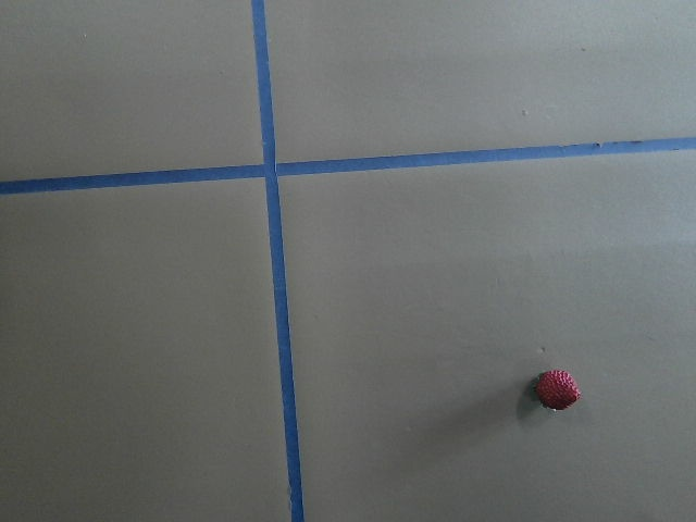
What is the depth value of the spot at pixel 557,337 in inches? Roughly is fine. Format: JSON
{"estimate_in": 16}
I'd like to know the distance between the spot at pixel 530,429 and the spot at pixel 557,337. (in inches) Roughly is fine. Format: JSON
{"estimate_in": 3}
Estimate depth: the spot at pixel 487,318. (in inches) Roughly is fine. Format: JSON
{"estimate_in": 16}
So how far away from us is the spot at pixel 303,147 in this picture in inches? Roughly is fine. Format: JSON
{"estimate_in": 15}
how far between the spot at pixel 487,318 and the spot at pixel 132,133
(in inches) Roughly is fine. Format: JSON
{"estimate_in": 12}
